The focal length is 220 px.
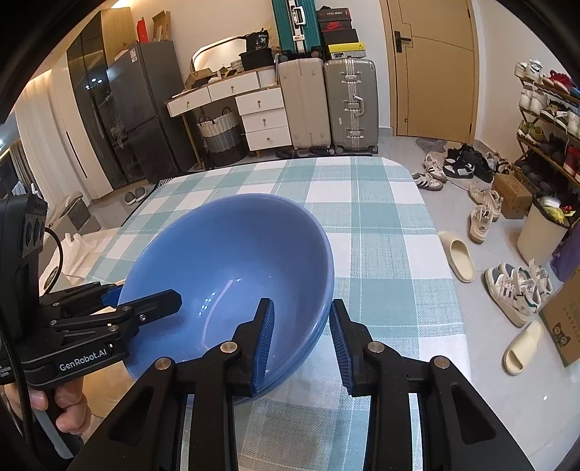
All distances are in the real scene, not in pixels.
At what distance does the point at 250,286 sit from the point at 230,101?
83.97 inches

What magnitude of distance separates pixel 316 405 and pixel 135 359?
6.28 inches

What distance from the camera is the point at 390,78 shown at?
147.9 cm

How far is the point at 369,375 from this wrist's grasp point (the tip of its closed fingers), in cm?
6.8

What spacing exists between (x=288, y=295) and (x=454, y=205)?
129.0 centimetres

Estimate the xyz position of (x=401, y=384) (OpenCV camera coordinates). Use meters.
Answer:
(0.032, 0.042, 0.055)

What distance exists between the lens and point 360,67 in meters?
1.108

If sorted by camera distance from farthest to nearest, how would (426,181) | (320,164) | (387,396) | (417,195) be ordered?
1. (426,181)
2. (320,164)
3. (417,195)
4. (387,396)

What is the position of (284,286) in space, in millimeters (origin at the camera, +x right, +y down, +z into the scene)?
(-14, 30, 182)

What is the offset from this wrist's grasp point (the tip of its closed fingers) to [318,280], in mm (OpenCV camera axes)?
(10, -17, 12)

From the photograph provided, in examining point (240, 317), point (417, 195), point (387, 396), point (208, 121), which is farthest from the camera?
point (208, 121)

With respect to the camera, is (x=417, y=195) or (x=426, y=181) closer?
(x=417, y=195)

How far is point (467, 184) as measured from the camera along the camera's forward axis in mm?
1165

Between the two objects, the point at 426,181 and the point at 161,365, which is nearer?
the point at 161,365

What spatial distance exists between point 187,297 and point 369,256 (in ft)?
0.734

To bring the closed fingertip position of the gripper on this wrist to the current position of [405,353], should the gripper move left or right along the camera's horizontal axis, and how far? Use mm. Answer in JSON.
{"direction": "right", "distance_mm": 104}

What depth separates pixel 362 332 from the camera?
0.087 meters

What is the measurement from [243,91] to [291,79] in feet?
1.270

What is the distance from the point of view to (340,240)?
31.3 cm

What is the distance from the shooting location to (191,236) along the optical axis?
19.7cm

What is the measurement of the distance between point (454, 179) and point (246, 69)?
1.753 m

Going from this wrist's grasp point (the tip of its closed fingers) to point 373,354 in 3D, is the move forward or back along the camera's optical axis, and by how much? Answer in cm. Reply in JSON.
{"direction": "back", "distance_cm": 5.8}

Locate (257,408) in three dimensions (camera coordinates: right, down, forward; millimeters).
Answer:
(-43, 155, 174)

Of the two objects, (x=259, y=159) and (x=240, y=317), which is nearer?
(x=240, y=317)

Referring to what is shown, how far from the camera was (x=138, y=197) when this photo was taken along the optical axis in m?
1.799

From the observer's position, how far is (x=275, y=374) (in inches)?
3.63

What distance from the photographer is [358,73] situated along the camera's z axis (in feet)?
3.758
